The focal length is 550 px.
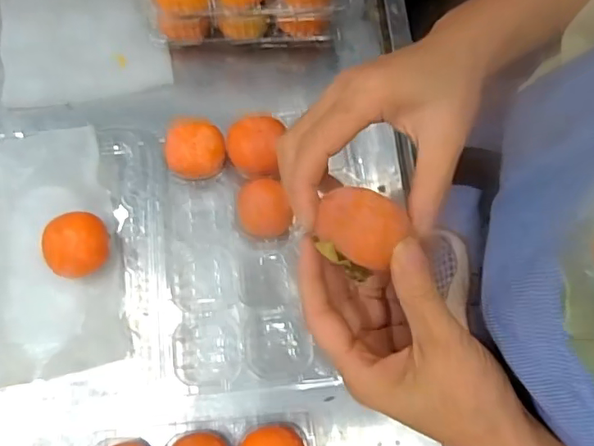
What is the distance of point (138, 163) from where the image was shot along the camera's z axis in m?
0.467

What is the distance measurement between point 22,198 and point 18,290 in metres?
0.075

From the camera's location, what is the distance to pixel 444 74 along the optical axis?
282mm

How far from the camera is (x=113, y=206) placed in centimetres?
46.0

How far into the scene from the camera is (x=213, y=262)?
1.473 feet

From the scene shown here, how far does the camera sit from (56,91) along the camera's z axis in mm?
488

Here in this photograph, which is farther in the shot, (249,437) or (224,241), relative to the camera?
(224,241)

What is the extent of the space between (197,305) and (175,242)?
56 mm

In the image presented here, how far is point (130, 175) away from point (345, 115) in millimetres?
257

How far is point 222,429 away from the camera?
0.410m

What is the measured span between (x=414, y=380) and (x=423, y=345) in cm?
1.7

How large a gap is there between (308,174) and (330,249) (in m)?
0.038

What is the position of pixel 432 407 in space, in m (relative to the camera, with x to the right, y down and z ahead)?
(0.062, 0.085, 0.261)

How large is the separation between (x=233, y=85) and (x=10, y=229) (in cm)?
23.1

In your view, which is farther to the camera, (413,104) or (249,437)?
(249,437)

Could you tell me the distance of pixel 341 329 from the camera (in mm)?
279

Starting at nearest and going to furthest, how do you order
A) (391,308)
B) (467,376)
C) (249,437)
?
(467,376) < (391,308) < (249,437)

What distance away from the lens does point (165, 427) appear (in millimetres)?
411

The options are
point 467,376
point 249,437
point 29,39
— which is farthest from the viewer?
point 29,39

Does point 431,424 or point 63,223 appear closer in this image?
point 431,424

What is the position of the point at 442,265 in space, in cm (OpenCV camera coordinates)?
(9.6, 2.8, 37.6)

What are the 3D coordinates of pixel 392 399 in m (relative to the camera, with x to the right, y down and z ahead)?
(0.045, 0.083, 0.266)

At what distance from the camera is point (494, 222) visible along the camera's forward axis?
0.964 ft
